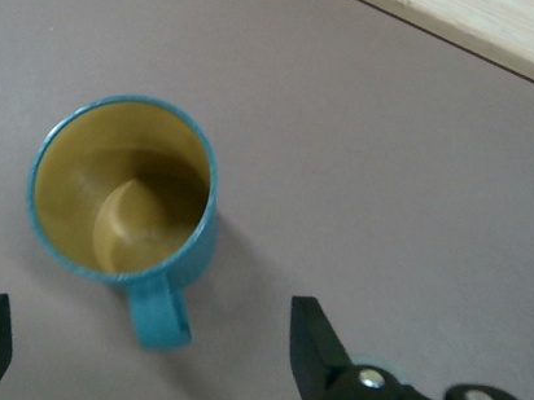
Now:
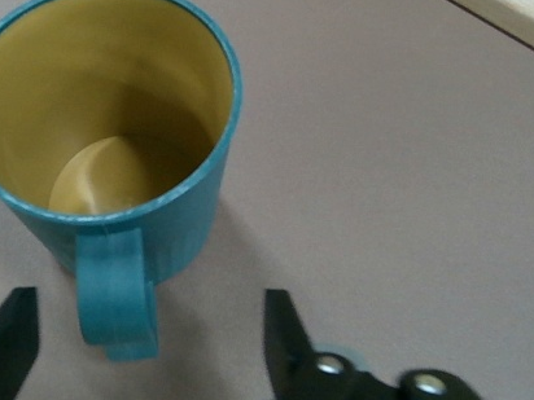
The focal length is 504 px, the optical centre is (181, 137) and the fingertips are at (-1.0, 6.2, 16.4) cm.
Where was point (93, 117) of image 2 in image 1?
[113, 174]
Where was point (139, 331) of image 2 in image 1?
[177, 339]
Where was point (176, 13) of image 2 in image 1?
[162, 111]
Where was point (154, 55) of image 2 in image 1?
[151, 132]
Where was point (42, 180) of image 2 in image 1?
[84, 228]
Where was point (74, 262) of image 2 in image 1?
[125, 297]
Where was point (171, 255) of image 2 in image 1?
[189, 273]
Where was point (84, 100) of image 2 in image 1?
[105, 165]
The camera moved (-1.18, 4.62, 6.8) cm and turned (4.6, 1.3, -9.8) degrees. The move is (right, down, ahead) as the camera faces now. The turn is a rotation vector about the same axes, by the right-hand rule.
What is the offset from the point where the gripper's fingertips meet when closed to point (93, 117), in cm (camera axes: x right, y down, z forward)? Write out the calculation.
In image 1: (113, 174)
Lens distortion: small
Corrected for the turn = (113, 174) rotated by (-4.6, -1.3, 9.8) degrees = (92, 202)
Disparity in y = 202 − 117 = 85 px
Pixels from centre = 202 − 137 = 65 px
Depth = (focal length × move down − pixels from centre × move ahead) ÷ disparity = (504 × 4.62 − 65 × 6.8) ÷ 85 = (2328.48 − 442) ÷ 85 = 1886.48 ÷ 85 = 22.2 cm
Right of the camera = (x − centre x) × depth ÷ focal length = (93 − 181) × 22.2 ÷ 504 = -3.9 cm
Down from the camera = (y − centre y) × depth ÷ focal length = (117 − 137) × 22.2 ÷ 504 = -0.9 cm
Offset = (right, down, depth) − fingertips = (-3.9, -0.9, 22.2) − (-1.0, 6.2, 16.4) = (-2.9, -7.1, 5.8) cm
If I closed now, would that point be between the fingertips? no
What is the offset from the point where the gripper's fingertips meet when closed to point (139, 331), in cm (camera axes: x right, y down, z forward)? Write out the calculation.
In image 1: (177, 339)
Lens distortion: small
Corrected for the turn = (177, 339) rotated by (-4.6, -1.3, 9.8) degrees = (126, 383)
Disparity in y = 383 − 331 = 52 px
Pixels from centre = 383 − 137 = 246 px
Depth = (focal length × move down − pixels from centre × move ahead) ÷ disparity = (504 × 4.62 − 246 × 6.8) ÷ 52 = (2328.48 − 1672.8) ÷ 52 = 655.68 ÷ 52 = 12.6 cm
Right of the camera = (x − centre x) × depth ÷ focal length = (139 − 181) × 12.6 ÷ 504 = -1.0 cm
Down from the camera = (y − centre y) × depth ÷ focal length = (331 − 137) × 12.6 ÷ 504 = 4.9 cm
Offset = (right, down, depth) − fingertips = (-1.0, 4.9, 12.6) − (-1.0, 6.2, 16.4) = (0.0, -1.3, -3.8) cm
If I closed now, would that point be between the fingertips? maybe
